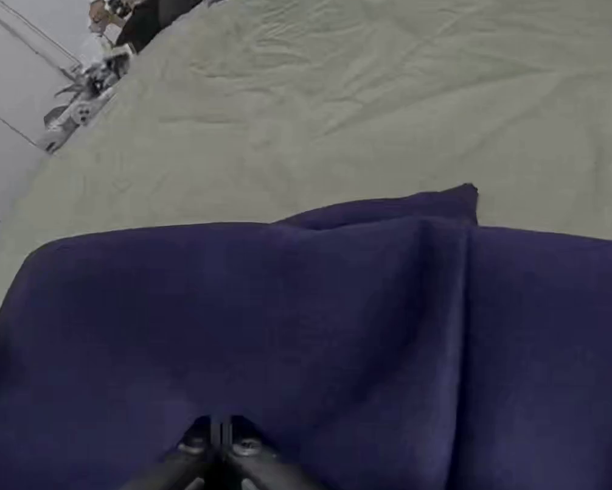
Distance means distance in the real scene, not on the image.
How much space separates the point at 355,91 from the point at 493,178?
109 mm

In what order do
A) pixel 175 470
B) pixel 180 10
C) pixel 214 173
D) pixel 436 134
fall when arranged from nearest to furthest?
pixel 175 470 → pixel 436 134 → pixel 214 173 → pixel 180 10

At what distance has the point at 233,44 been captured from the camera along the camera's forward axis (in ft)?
1.292

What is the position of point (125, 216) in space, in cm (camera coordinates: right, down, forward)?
(-16.0, -2.8, 27.9)

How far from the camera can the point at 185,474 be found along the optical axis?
0.219ft

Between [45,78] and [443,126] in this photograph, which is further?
[45,78]

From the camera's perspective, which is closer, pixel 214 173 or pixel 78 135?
pixel 214 173

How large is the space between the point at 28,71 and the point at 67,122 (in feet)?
3.606

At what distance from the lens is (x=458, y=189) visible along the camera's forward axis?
13.3cm

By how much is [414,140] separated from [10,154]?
6.095 feet

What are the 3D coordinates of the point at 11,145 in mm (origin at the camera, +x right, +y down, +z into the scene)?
(-1409, -540, 1234)

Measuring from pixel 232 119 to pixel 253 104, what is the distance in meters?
0.021

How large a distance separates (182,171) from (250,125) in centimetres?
6.8

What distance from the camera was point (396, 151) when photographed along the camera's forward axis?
16.1 cm

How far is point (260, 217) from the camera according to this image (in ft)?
0.603

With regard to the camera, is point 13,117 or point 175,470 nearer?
point 175,470

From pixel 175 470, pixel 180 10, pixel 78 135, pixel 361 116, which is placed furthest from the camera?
pixel 180 10

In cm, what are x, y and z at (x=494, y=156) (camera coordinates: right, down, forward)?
(8.1, -3.7, 13.2)

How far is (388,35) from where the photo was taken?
222mm

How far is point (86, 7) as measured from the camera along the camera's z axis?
168.0 centimetres

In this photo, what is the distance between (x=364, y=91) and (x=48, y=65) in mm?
2154

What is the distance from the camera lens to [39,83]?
1.392m

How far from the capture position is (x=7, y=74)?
121.5cm
